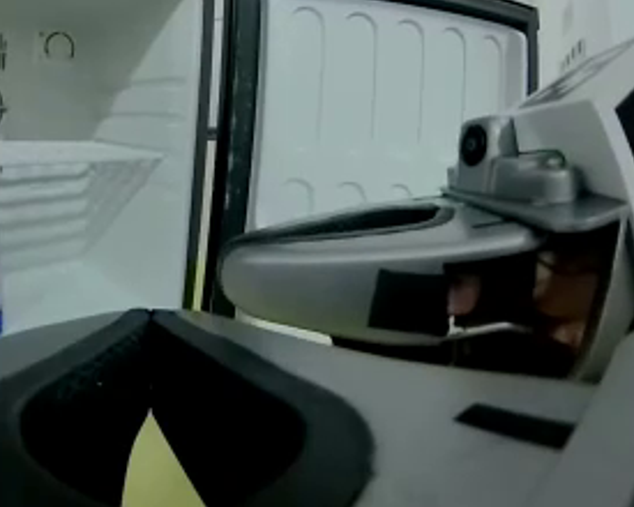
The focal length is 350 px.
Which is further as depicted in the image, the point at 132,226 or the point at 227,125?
the point at 132,226

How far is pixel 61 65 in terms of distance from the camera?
1.070ft

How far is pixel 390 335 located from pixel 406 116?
0.327 meters

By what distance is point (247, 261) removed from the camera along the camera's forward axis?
124 millimetres

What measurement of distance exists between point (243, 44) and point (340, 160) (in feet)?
0.519

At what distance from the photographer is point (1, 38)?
237 mm

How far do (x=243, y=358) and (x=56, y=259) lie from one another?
481 millimetres

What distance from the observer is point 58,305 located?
36.0 centimetres

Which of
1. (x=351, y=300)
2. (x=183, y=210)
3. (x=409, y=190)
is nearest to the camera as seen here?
(x=351, y=300)

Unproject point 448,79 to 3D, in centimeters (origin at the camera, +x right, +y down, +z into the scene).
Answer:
(16.3, -18.3, 39.2)

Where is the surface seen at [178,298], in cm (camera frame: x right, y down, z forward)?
(-15.6, 6.0, 40.5)

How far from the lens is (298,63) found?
0.328 metres

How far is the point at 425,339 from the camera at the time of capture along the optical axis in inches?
4.78

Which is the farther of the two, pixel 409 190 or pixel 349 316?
pixel 409 190

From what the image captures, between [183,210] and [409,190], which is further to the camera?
[409,190]

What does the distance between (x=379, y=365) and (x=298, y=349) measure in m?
0.020

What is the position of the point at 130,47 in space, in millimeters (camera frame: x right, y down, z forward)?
(-210, -246, 326)

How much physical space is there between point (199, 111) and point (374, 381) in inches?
13.00

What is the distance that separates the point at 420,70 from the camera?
377mm

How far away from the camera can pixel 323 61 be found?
1.105 ft

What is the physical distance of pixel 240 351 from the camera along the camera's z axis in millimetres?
93

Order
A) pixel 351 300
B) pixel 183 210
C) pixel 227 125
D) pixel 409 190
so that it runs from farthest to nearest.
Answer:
pixel 409 190 > pixel 183 210 > pixel 227 125 > pixel 351 300

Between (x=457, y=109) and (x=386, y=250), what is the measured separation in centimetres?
36.1
